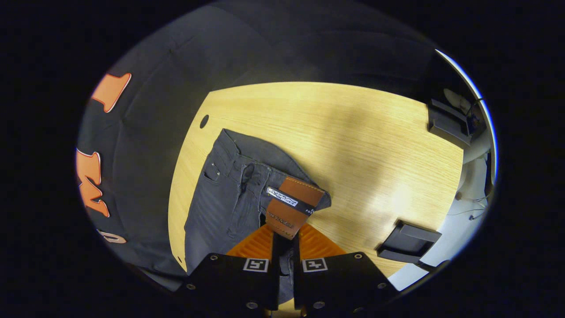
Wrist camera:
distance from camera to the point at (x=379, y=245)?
About 11.3 cm
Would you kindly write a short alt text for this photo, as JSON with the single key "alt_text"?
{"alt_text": "Wide-angle view of a gripper with orange fingers over dark jeans with a brown label on a light wooden table."}
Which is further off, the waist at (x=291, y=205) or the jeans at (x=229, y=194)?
The jeans
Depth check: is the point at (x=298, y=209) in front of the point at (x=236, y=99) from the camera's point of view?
Yes
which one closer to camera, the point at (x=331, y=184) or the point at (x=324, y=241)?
The point at (x=324, y=241)
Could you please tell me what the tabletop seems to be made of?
Light-coloured wood or wood laminate
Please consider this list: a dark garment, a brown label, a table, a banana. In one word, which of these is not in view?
Banana
